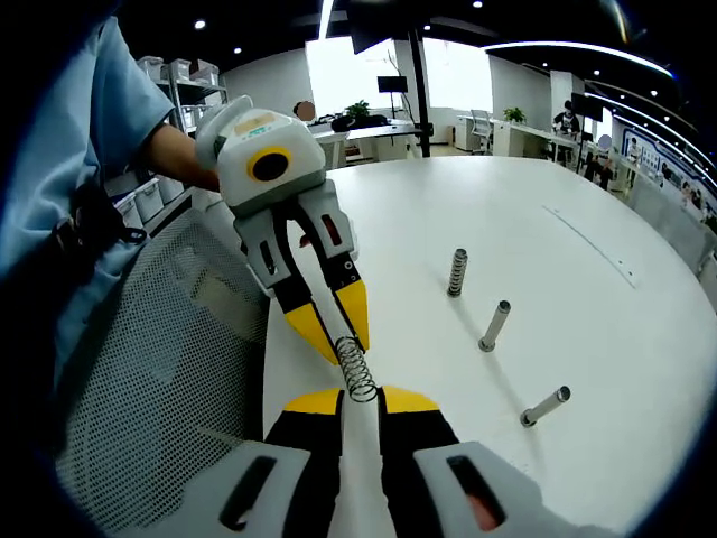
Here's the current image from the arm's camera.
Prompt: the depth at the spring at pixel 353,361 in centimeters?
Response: ~14.4 centimeters

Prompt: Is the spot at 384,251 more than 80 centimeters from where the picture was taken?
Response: No

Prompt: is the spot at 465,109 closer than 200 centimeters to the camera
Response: No

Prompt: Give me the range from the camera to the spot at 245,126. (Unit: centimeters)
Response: ~11.0 centimeters

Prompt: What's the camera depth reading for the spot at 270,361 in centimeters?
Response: ~21.9 centimeters

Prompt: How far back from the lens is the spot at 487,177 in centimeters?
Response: ~55.6 centimeters

